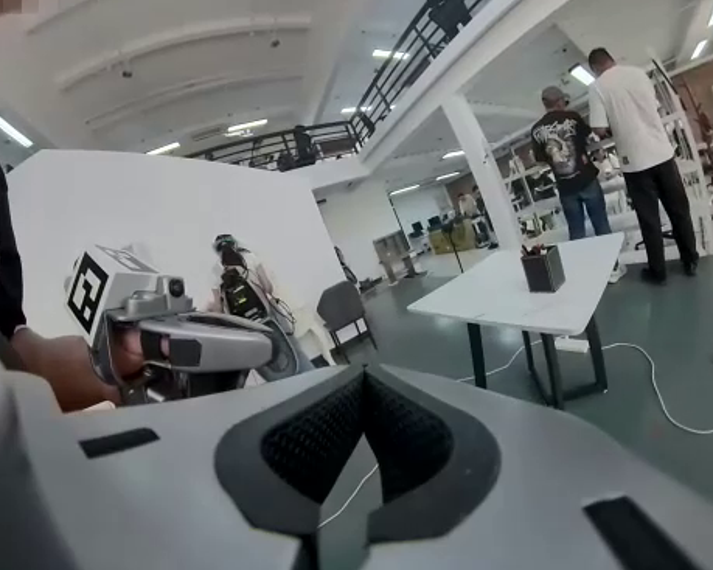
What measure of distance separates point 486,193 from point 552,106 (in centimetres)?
126.4

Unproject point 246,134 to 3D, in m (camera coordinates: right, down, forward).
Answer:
(-3.466, -4.515, 5.969)

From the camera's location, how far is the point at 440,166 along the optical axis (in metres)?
5.124

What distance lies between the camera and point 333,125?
4.288 m

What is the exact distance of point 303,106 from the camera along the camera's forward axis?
5.739 metres

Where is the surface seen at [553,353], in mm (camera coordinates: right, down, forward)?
(634, 242, 619)

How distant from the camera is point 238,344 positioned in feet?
0.521

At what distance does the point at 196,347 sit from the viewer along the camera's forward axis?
148 millimetres

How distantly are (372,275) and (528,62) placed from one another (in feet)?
16.236

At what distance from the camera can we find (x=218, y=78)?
372.9cm

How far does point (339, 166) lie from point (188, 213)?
3152 mm

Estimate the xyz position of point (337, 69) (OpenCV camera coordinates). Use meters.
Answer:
(-0.476, -4.700, 3.889)

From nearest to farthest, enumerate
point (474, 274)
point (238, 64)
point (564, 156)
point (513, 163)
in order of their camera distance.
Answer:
1. point (474, 274)
2. point (564, 156)
3. point (513, 163)
4. point (238, 64)

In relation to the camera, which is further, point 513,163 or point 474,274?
point 513,163

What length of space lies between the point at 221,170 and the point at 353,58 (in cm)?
526.2

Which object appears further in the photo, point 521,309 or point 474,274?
point 474,274

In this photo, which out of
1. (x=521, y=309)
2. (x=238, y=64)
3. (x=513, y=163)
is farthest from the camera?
(x=238, y=64)

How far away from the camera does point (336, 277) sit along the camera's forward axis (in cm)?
270.5

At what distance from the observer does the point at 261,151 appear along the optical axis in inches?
163.68

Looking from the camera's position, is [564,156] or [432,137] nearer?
[564,156]

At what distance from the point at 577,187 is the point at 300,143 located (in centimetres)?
465.5

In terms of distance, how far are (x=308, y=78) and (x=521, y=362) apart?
23.553ft

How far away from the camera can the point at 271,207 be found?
2.391 metres
